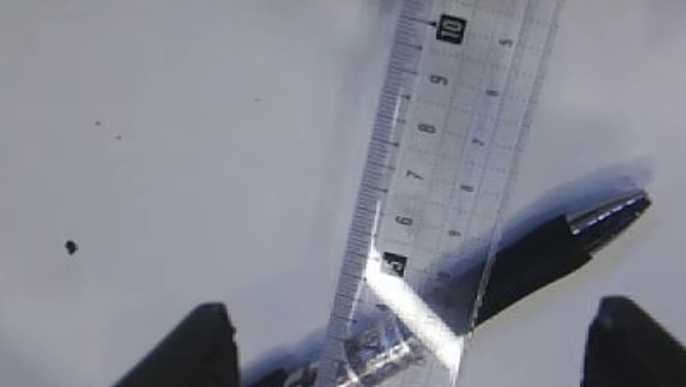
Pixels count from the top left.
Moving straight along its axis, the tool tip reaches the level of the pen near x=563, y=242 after 4.5 cm.
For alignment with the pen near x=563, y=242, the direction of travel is right.
